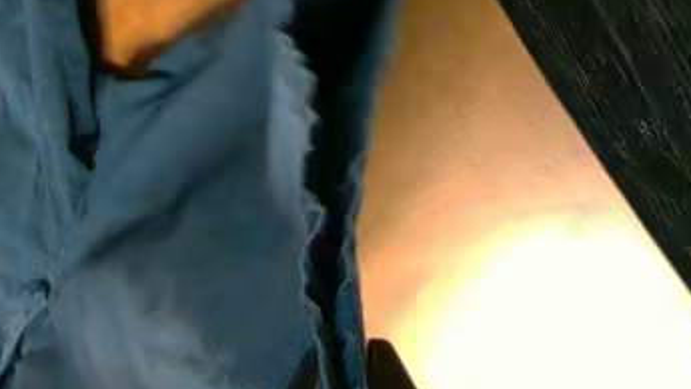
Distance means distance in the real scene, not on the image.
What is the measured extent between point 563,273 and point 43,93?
0.305 metres

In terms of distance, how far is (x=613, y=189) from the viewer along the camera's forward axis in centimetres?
26.9

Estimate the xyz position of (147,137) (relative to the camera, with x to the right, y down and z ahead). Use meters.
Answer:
(-0.107, -0.031, 0.351)

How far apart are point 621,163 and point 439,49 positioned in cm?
9.0

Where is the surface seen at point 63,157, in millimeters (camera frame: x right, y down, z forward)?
(-165, -22, 378)

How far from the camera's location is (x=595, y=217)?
0.274 m

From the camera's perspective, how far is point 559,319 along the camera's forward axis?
291 mm

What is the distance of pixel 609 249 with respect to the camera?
275 millimetres

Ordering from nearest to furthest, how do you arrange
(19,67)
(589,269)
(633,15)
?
(633,15), (589,269), (19,67)

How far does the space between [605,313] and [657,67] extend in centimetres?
10.6

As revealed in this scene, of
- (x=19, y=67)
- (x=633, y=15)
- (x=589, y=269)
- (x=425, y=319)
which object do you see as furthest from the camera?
(x=19, y=67)

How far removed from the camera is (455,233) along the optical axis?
0.302 meters

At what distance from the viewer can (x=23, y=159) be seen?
41.3 centimetres

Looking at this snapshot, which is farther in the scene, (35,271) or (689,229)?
(35,271)

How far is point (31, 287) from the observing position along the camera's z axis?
42.7 cm

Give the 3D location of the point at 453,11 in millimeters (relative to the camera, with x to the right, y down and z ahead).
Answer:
(47, -80, 279)

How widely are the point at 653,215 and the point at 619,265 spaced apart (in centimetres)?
2.7

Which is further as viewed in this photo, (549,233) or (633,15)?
(549,233)

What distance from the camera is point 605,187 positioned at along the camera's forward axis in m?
0.270

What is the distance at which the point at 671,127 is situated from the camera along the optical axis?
250 mm

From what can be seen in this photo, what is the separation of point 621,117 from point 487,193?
65 millimetres

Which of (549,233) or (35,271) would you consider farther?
(35,271)

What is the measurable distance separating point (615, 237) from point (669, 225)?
2.2 centimetres
